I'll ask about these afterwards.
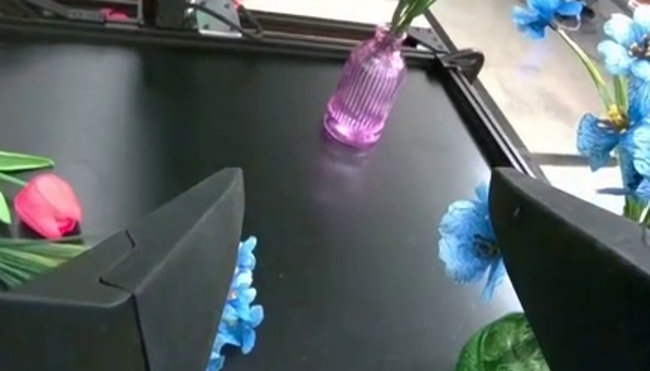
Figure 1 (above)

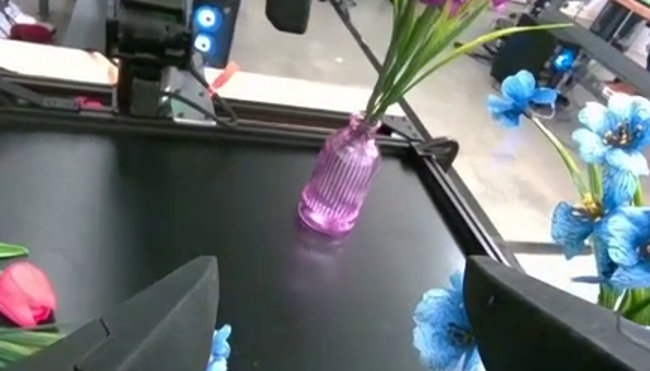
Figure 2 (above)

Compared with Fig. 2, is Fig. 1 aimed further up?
no
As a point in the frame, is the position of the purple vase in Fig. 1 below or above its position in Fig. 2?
above
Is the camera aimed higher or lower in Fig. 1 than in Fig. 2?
lower
